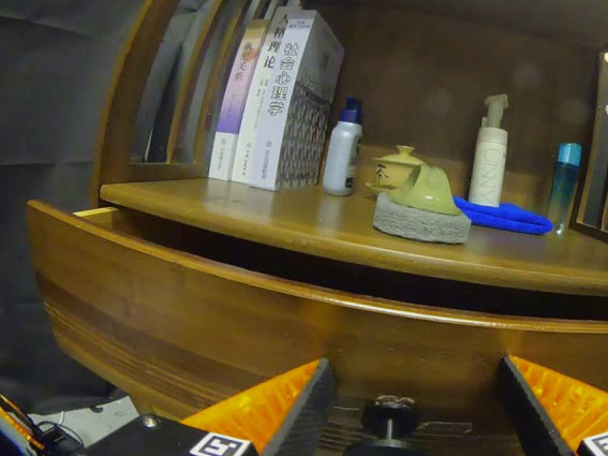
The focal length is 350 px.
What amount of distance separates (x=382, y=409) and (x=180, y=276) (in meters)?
0.114

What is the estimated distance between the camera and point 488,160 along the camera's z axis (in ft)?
1.319

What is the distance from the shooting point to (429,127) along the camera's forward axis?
495mm

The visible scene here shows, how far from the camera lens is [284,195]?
368mm

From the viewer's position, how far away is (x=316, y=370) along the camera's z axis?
0.438 feet

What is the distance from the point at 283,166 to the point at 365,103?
0.702 ft

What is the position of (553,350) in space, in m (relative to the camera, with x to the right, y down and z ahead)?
(0.102, 0.063, 0.114)

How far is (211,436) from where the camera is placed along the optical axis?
0.080 metres

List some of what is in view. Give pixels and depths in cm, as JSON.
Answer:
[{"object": "blue cap", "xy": [352, 111], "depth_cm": 41.3}, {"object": "small yellow teapot", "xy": [395, 166], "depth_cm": 40.6}, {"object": "white pump bottle", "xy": [489, 155], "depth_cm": 40.0}, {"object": "dark round knob", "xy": [387, 450], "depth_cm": 10.5}, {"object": "wooden countertop", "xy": [317, 230], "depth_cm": 24.2}, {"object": "teal bottle", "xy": [564, 184], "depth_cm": 36.7}]

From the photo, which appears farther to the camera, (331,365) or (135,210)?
(135,210)

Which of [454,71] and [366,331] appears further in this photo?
[454,71]

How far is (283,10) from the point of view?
367 mm

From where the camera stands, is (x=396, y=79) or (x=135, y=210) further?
(x=396, y=79)

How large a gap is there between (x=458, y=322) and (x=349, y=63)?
51.9cm

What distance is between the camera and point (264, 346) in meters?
0.153

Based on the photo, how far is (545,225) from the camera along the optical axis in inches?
12.57

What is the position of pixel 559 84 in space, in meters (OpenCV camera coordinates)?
(0.394, -0.275, 0.411)

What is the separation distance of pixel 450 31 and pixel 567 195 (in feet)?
1.175
